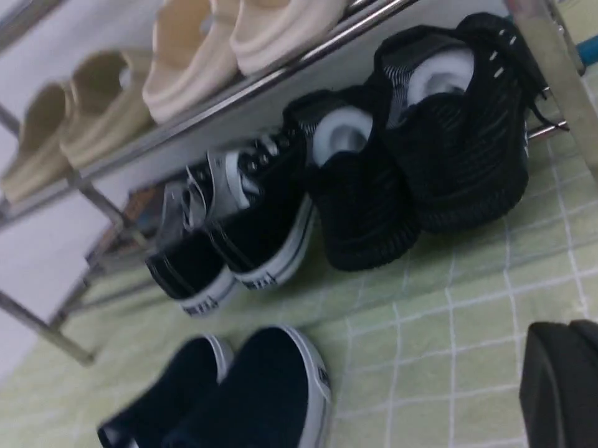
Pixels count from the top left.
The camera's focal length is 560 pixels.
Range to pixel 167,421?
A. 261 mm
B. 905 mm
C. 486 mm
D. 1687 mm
C

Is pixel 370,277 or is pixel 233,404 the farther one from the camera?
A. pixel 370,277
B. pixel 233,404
A

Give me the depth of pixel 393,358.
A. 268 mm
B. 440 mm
B

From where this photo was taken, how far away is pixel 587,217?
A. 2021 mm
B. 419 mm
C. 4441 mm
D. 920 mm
B

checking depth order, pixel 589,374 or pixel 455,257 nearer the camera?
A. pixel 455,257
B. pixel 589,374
B

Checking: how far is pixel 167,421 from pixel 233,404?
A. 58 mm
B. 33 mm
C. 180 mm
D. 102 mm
D

